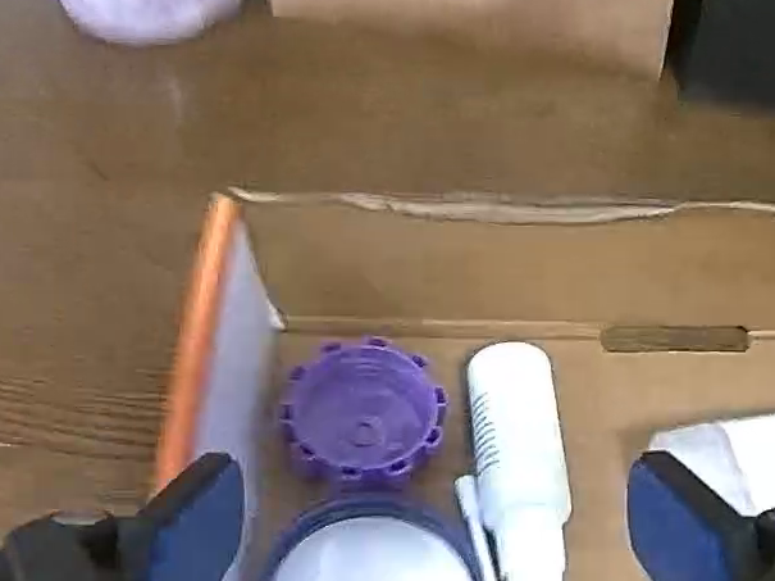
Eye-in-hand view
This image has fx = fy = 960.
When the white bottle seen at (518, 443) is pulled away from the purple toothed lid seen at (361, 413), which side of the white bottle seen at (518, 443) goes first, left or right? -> right
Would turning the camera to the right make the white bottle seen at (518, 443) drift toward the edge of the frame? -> no
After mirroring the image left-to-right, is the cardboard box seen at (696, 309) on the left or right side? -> left
